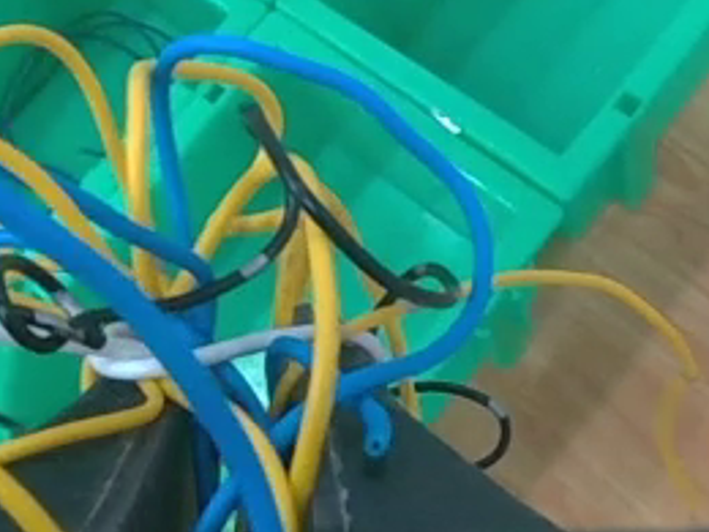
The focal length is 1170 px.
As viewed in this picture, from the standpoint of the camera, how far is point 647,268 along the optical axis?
1.344 ft

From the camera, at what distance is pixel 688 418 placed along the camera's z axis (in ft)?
1.287

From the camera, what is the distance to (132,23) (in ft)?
1.562

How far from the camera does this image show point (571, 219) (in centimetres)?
40.2

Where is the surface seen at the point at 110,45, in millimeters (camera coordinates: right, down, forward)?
(-102, -92, 480)

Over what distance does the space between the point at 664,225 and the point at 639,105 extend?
0.076 metres

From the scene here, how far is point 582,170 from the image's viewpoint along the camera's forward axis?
34.2 centimetres

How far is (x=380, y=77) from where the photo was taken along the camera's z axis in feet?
1.196

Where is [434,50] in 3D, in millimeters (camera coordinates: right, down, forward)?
(31, -84, 449)

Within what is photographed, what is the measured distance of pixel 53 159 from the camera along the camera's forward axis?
47.1cm

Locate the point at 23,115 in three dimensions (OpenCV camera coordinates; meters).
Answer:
(-0.139, -0.063, 0.481)

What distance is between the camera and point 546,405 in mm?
404

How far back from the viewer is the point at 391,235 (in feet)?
1.416

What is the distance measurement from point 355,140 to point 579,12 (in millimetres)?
101
